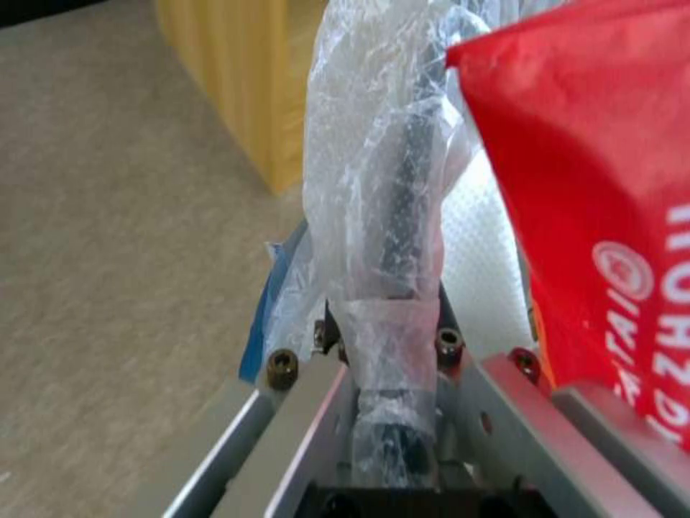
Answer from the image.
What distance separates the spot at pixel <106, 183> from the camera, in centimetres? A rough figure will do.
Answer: 50 centimeters
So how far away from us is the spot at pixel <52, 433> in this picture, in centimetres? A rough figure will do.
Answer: 36 centimeters
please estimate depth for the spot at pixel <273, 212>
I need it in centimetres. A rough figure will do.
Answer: 53 centimeters
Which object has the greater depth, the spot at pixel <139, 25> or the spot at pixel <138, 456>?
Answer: the spot at pixel <139, 25>
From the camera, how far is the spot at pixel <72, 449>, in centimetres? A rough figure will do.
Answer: 35 centimeters
